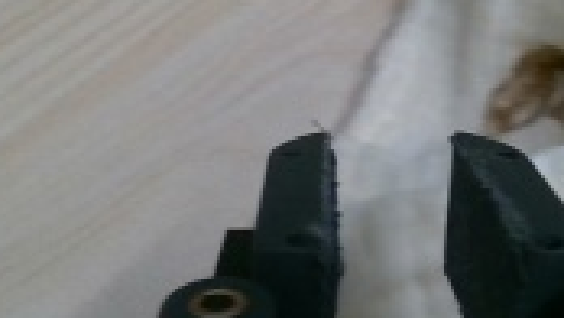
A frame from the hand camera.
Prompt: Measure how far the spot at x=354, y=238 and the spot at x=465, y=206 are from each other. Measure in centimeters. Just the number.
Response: 5.8

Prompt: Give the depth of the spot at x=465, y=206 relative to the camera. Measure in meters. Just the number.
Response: 0.095

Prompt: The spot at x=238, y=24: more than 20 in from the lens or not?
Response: No.

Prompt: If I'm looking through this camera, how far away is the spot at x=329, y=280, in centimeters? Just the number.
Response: 8.2

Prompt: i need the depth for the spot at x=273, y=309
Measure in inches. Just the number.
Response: 2.8

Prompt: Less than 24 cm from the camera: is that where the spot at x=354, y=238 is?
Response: Yes.

